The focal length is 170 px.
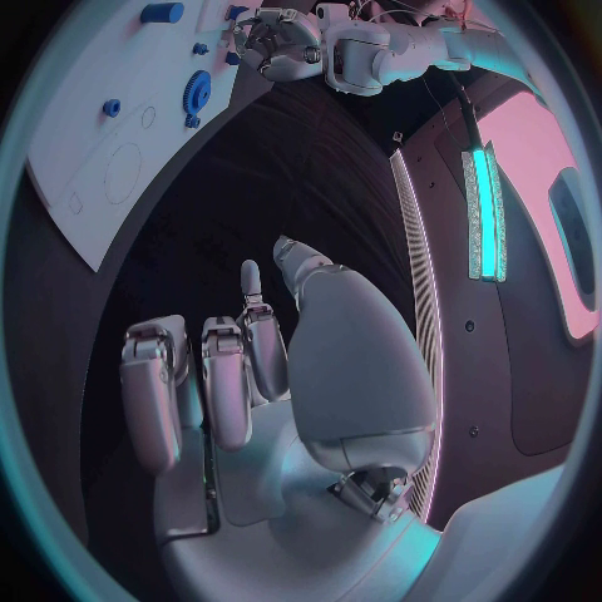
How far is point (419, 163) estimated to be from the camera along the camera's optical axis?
62.53 inches

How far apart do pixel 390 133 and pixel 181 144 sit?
2938 millimetres

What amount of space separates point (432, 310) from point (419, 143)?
6.554ft

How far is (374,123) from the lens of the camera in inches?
69.65

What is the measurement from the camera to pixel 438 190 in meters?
1.305

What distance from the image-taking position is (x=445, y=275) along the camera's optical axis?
1118 mm

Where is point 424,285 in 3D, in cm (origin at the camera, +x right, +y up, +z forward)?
(109.8, 10.6, 120.5)

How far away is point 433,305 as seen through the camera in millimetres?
1140

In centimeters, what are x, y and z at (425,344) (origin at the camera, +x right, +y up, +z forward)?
(97.5, -26.3, 104.2)

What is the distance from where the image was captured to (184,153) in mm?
238

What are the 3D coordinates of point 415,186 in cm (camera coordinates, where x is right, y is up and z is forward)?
(147.5, 113.6, 160.0)

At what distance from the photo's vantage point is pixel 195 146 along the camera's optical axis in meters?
0.259

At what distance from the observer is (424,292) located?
1.183m

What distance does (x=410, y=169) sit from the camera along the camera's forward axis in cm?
171.5
